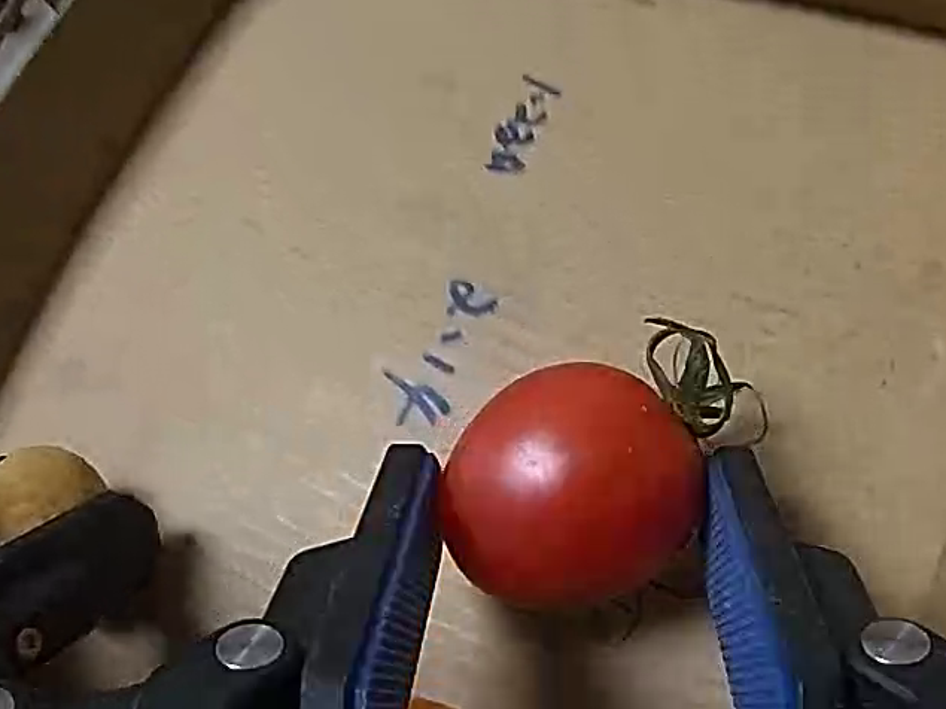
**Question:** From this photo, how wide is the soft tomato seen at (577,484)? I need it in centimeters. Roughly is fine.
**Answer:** Roughly 3 cm.

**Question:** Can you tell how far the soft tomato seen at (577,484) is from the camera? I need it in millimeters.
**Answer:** Roughly 108 mm.

